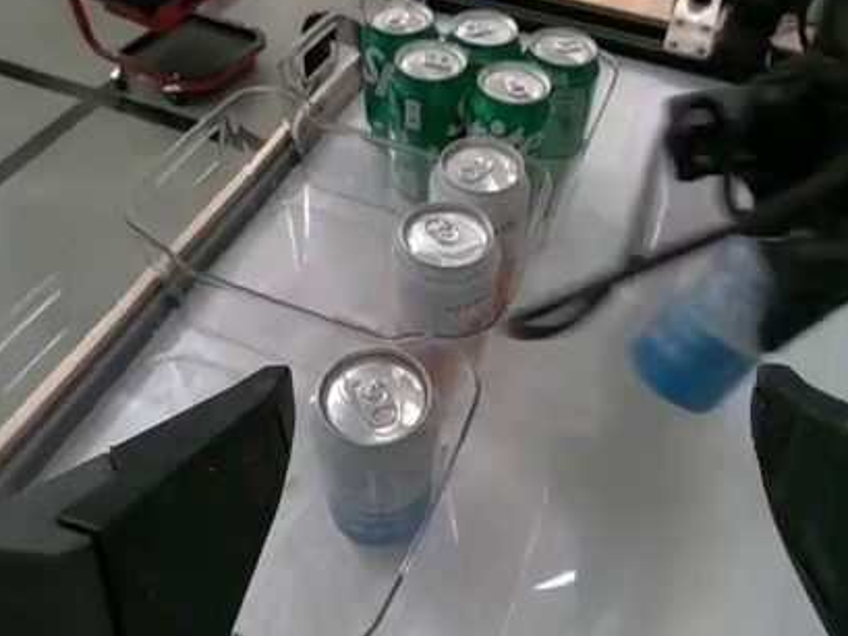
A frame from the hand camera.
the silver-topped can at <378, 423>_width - 2.3 inches
